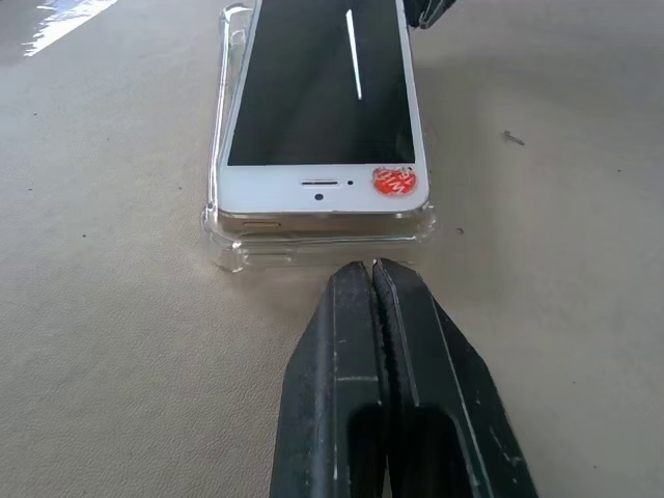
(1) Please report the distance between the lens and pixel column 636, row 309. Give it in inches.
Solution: The depth is 3.9in.
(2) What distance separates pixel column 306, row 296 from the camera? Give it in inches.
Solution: Roughly 4.0in from the viewpoint.
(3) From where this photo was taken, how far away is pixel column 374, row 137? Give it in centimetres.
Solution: 11.1cm from the camera.
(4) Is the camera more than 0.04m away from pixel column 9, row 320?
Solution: yes
